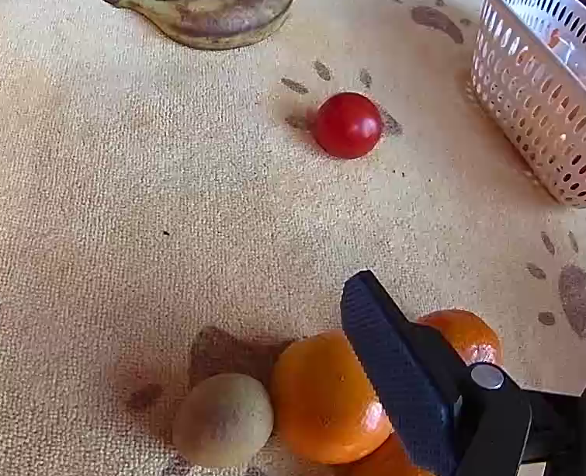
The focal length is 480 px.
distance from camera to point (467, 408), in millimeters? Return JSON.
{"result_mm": 79}
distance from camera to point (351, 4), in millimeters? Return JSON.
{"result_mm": 293}
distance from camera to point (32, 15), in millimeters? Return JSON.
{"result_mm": 192}
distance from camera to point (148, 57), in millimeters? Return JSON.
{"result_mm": 207}
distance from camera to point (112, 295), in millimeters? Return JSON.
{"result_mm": 148}
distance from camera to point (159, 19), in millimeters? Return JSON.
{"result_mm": 212}
